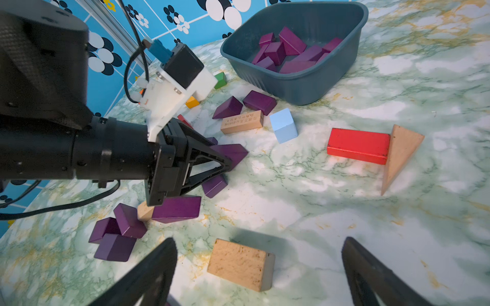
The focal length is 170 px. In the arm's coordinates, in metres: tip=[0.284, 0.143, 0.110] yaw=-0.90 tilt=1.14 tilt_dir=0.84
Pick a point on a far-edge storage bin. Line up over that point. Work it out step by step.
Far-edge storage bin: at (299, 84)
Where the gripper would land: (289, 265)
Gap right in the image ≈ 0.046 m
Gap up in the image ≈ 0.185 m
Image right, in the arm's axes = (cos(yaw), sin(yaw)) = (cos(-0.90), sin(-0.90)) = (0.622, -0.783)
Image up, in the arm's axes = (-sin(yaw), cos(yaw)) = (0.783, 0.622)
Move = gap right * image right + gap up * image up = 0.046 * (0.622, -0.783) + 0.185 * (0.783, 0.622) = (0.173, 0.079) m
Goal = tip + move = (0.284, 0.143) + (0.173, 0.079) = (0.457, 0.222) m
Distance to move = sqrt(0.173^2 + 0.079^2) = 0.190 m
Already lined up (within 0.02 m)? 0.190 >= 0.02, so no
